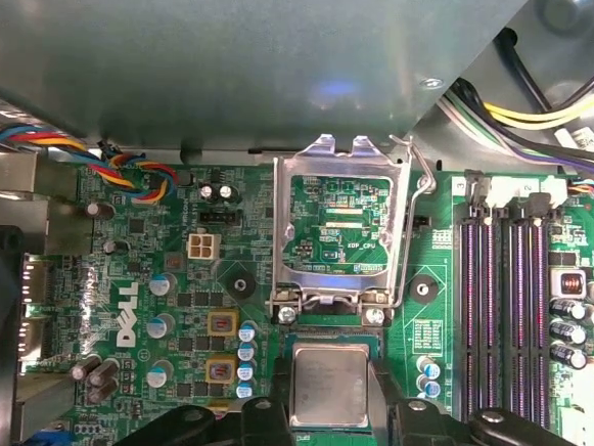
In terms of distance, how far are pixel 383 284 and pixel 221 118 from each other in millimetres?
87

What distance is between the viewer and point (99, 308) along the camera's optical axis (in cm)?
16.6

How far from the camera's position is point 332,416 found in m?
0.16

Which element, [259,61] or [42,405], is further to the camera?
[42,405]

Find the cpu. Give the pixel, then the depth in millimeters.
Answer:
(329, 384), 158 millimeters

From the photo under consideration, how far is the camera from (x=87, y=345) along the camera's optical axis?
0.17 metres

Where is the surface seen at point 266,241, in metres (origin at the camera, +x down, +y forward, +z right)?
(0.008, 0.168, -0.013)

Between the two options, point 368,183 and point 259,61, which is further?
point 368,183

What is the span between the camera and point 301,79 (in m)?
0.10

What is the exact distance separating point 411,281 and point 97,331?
5.14 inches

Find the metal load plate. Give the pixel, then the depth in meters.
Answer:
[343, 222], 0.168 meters

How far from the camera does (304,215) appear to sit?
0.17 metres

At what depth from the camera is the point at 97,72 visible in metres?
0.10

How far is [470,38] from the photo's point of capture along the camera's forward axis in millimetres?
79

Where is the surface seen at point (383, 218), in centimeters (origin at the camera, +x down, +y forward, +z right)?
(-0.2, 16.8, 3.6)

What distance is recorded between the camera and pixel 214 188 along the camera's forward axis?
16.2 centimetres

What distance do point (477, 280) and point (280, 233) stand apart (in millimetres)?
82

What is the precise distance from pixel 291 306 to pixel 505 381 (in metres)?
0.09

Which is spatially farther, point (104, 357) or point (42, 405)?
point (104, 357)
